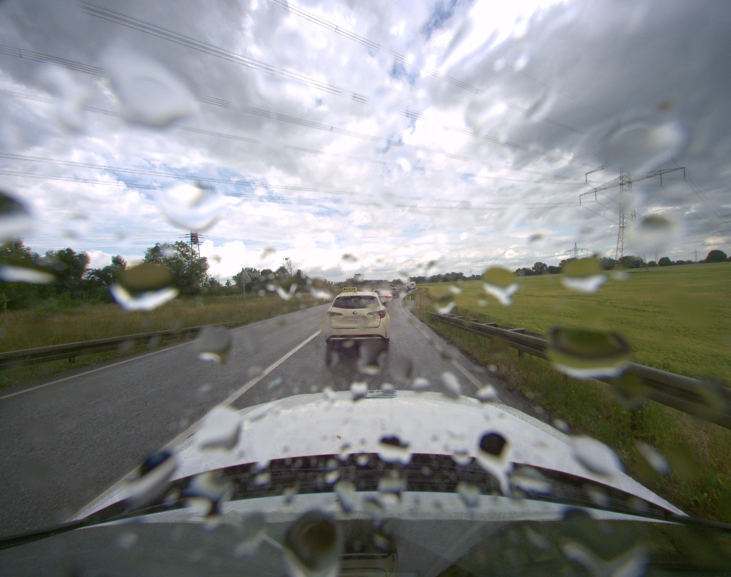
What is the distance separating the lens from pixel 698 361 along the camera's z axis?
265 inches

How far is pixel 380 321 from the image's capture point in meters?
6.69

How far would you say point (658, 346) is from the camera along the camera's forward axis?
816cm

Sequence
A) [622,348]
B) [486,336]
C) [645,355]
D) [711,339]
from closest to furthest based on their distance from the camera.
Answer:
[486,336] → [645,355] → [622,348] → [711,339]

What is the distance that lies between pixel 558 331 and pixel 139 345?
1468 cm

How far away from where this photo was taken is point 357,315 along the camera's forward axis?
6637 millimetres

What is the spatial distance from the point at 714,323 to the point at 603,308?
20.4 ft

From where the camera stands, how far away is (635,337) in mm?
9692

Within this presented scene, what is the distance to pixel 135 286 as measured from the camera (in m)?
48.8

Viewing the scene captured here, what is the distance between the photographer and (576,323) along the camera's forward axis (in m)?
13.6

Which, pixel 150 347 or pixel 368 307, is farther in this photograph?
pixel 150 347

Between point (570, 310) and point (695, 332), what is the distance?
816 cm

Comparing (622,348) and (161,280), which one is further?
(161,280)

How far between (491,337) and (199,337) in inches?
359

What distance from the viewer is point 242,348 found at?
7.37 m

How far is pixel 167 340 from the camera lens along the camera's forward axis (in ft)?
27.7

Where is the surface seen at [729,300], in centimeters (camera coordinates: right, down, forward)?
(2352, 89, 1791)

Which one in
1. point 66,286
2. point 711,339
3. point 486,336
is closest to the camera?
point 486,336

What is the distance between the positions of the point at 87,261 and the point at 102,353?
51.6 metres

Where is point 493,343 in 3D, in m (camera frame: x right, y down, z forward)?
(3.01, 1.38, 6.73)

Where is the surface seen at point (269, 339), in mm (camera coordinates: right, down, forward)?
(-3133, 1613, 8504)

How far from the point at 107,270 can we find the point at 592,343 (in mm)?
60254

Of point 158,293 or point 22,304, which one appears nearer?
point 22,304
